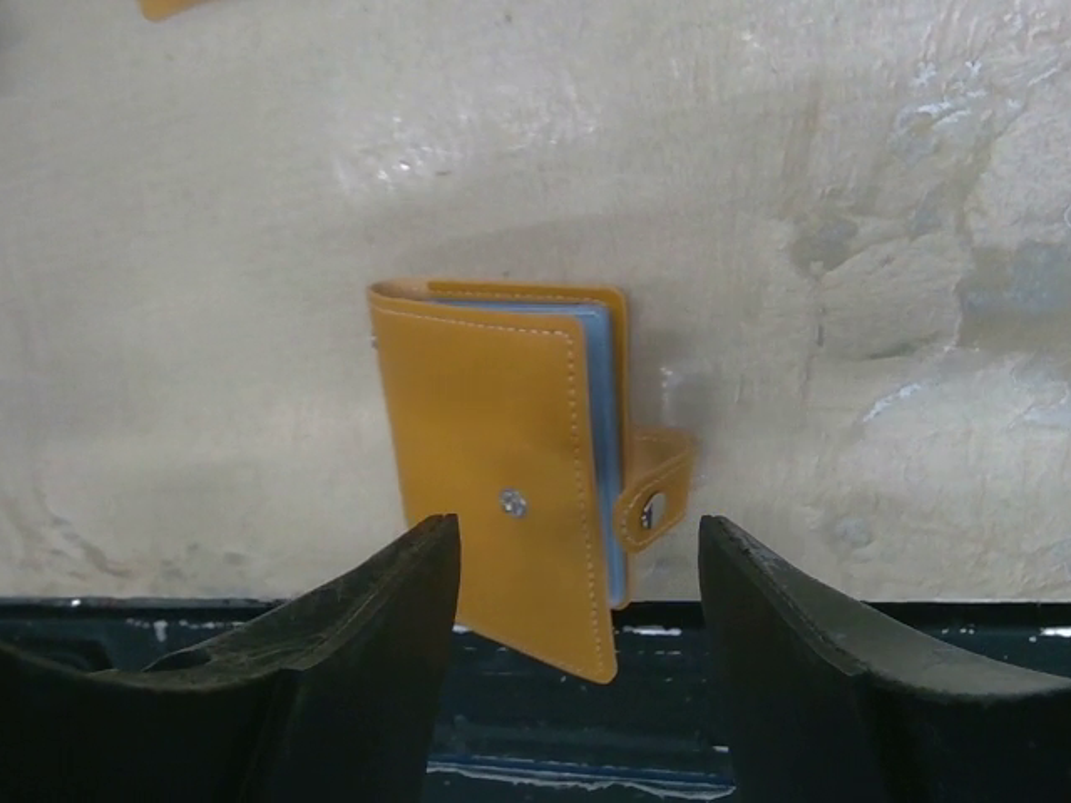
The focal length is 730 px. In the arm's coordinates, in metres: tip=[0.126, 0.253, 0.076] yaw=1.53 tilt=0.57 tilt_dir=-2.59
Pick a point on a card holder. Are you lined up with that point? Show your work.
Card holder: pixel (481, 367)
Spot straight below the gripper: (638, 453)
Offset right in the picture ≈ -0.037 m
Offset up in the picture ≈ 0.024 m
Picture right, in the arm's axes = (cos(yaw), sin(yaw)) = (cos(1.53), sin(1.53)) = (0.041, 0.999)
Picture up, in the arm's axes = (-sin(yaw), cos(yaw)) = (-0.999, 0.041)
Move = offset right * picture right + offset up * picture up = -0.037 * (0.041, 0.999) + 0.024 * (-0.999, 0.041) = (-0.025, -0.036) m
Goal = tip + move = (0.126, 0.253) + (-0.025, -0.036) = (0.101, 0.217) m
Length of the move = sqrt((-0.025)^2 + (-0.036)^2) = 0.044 m
Lined up (within 0.02 m)? 0.044 >= 0.02, so no
